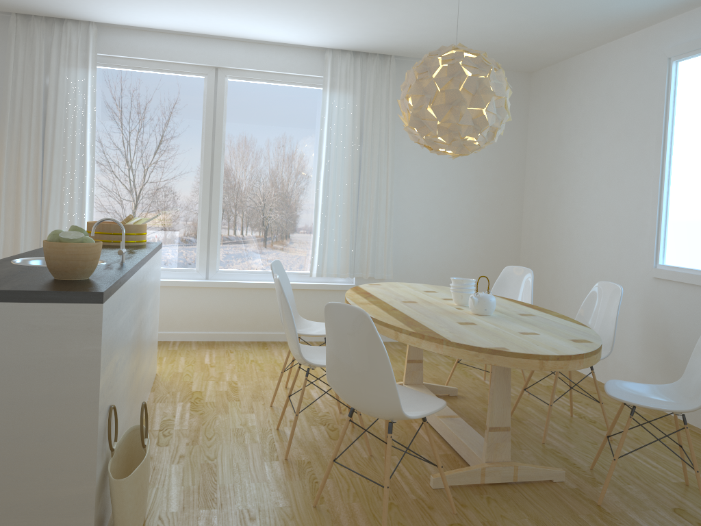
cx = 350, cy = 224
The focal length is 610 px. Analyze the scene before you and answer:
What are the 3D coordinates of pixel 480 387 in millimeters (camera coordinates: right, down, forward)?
(961, 1197, 4463)

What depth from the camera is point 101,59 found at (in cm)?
522

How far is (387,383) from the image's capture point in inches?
90.1

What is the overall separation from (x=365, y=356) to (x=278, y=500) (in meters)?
0.83

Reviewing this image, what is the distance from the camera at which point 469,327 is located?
291 cm

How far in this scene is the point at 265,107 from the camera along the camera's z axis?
558 cm

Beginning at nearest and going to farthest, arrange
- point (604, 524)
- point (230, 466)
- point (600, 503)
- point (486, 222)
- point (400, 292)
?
point (604, 524) → point (600, 503) → point (230, 466) → point (400, 292) → point (486, 222)

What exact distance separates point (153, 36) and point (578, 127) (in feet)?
12.4

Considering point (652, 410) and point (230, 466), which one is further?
point (652, 410)

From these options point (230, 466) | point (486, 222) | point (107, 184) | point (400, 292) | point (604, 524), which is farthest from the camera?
point (486, 222)

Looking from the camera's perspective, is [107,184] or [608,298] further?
[107,184]

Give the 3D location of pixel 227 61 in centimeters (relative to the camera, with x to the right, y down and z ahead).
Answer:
(-110, -145, 540)

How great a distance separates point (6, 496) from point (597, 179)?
4498mm

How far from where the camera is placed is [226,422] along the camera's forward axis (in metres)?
3.49

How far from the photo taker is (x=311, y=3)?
4.31 m

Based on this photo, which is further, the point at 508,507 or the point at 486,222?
the point at 486,222

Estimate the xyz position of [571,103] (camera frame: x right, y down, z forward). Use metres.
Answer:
(1.95, -1.07, 5.36)

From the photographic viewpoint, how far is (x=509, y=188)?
6.06m

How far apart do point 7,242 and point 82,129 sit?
1113 millimetres

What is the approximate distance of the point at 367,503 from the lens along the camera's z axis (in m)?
2.62

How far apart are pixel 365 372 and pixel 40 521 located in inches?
47.3

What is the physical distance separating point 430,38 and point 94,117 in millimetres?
2917

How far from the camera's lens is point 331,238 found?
5.57 m
